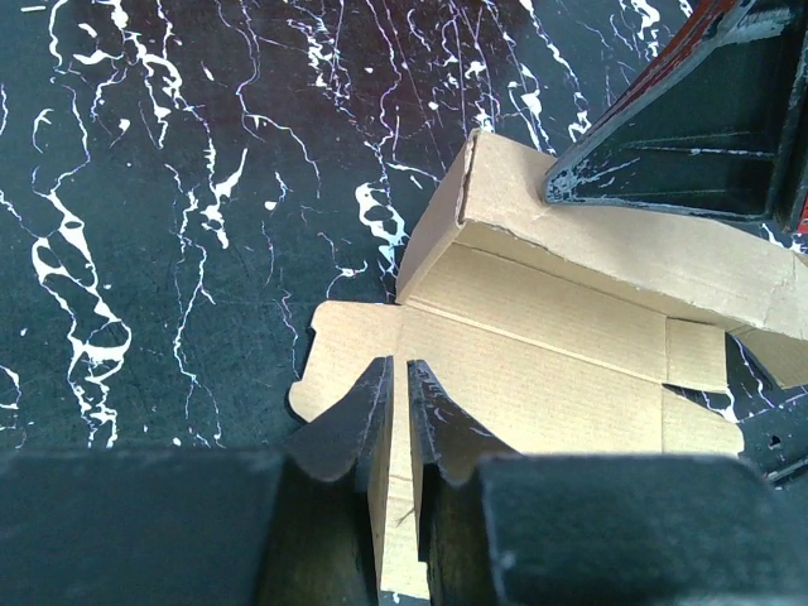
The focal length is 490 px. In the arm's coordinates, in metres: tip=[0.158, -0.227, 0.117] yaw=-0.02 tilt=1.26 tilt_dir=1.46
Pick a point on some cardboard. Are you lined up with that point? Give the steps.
Cardboard: at (553, 318)
Where the gripper would land if it went straight down: (341, 422)
Offset right in the image ≈ 0.125 m
Offset up in the image ≈ 0.069 m
Image right, in the arm's axes = (cos(yaw), sin(yaw)) = (cos(-0.02), sin(-0.02)) = (1.000, -0.020)
Image up, in the arm's axes = (-sin(yaw), cos(yaw)) = (0.020, 1.000)
Move = offset right × image right + offset up × image up = 0.125 × (1.000, -0.020) + 0.069 × (0.020, 1.000) = (0.126, 0.067) m
Target = tip + move = (0.158, -0.227) + (0.126, 0.067) = (0.284, -0.160) m
Distance to move = √(0.126² + 0.067²) = 0.143 m
Lined up (within 0.02 m)? 0.143 ≥ 0.02, so no
